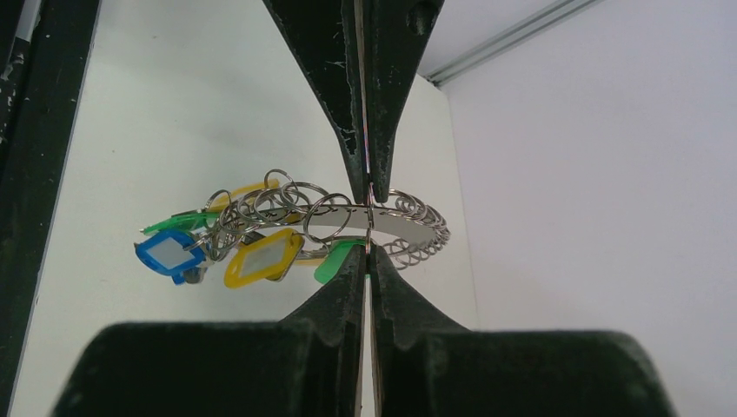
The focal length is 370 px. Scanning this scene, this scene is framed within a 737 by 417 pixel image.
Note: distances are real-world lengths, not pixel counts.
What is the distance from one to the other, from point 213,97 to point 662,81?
712 millimetres

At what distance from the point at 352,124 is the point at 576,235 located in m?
0.676

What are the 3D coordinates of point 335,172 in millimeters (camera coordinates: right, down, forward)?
(-55, -54, 561)

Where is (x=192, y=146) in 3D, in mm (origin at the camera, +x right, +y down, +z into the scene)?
(-195, -68, 404)

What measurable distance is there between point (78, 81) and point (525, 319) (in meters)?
0.748

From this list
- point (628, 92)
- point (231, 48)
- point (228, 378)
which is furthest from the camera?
point (628, 92)

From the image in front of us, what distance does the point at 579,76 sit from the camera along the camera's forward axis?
0.723m

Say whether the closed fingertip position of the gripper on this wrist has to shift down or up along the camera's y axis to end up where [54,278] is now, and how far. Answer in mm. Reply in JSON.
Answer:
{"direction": "down", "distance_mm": 38}

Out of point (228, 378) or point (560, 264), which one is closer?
point (228, 378)

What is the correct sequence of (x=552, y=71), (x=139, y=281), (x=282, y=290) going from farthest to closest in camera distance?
(x=552, y=71) → (x=282, y=290) → (x=139, y=281)

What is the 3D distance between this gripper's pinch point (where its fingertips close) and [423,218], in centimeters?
5.1

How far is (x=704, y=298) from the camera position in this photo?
54.2 centimetres

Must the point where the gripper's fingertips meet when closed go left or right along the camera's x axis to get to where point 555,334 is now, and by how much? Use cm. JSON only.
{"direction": "right", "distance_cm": 1.9}

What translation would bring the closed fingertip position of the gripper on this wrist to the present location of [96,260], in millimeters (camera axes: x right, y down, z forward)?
(-232, 26, 164)

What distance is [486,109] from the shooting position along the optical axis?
33.60 inches

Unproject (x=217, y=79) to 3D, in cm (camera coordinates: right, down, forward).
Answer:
(-18.6, -15.6, 45.0)

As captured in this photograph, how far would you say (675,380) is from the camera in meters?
0.546

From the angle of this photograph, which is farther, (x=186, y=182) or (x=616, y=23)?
(x=616, y=23)

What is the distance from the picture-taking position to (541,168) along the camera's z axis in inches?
29.23

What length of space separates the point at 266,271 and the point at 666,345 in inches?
25.72

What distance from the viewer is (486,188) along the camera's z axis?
816 millimetres

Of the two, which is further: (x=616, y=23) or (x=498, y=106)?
(x=498, y=106)

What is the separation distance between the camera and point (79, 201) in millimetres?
315

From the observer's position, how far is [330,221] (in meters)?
0.162

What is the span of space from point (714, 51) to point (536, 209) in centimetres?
36.3

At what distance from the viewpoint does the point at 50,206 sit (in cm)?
30.4

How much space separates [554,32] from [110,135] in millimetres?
815
